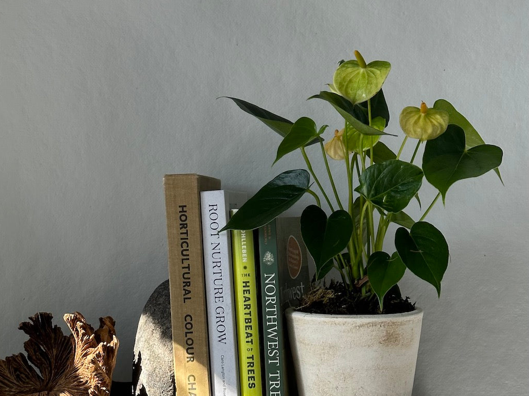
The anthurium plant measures 22.6 cm across.
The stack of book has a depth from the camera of 82.6 cm.
